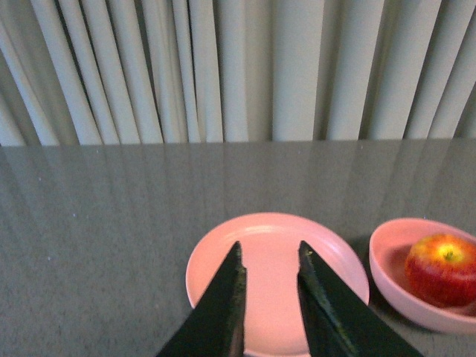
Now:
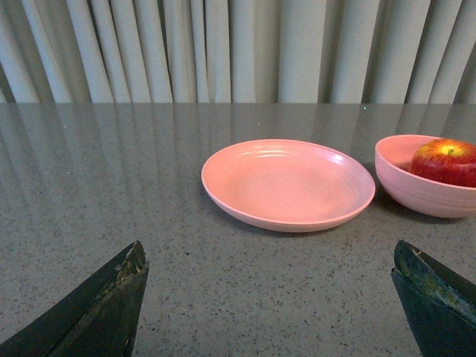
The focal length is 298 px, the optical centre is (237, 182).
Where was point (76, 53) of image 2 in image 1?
[61, 96]
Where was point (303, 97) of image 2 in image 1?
[297, 134]
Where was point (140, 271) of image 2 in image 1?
on the gripper
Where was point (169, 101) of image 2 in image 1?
[159, 141]
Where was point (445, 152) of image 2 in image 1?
[444, 256]
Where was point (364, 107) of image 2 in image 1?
[361, 146]
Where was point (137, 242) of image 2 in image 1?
on the gripper
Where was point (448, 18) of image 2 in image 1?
[448, 56]
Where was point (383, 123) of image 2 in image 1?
[380, 169]
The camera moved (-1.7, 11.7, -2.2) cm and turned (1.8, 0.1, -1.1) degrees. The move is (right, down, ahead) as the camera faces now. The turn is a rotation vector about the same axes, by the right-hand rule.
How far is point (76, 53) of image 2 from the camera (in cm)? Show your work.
Match in image 1: (61, 96)
Lens distortion: small
With the camera's turn undone = (61, 96) rotated by (-1.8, -0.1, 1.1) degrees = (63, 103)
Parallax in y = 103 - 53 = 50 px
Pixels from centre = 103 - 182 = -79 px
Depth = (focal length * move down - pixels from centre * move ahead) / parallax = (298 * 11.7 - (-79) * (-2.2)) / 50 = (3486.6 - 173.8) / 50 = 3312.8 / 50 = 66.3 cm
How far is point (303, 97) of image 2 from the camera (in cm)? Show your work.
Match in image 1: (297, 134)
Lens distortion: small
With the camera's turn undone = (297, 134) rotated by (-1.8, -0.1, 1.1) degrees = (297, 145)
Parallax in y = 145 - 97 = 48 px
Pixels from centre = 145 - 182 = -37 px
Depth = (focal length * move down - pixels from centre * move ahead) / parallax = (298 * 11.7 - (-37) * (-2.2)) / 48 = (3486.6 - 81.4) / 48 = 3405.2 / 48 = 70.9 cm
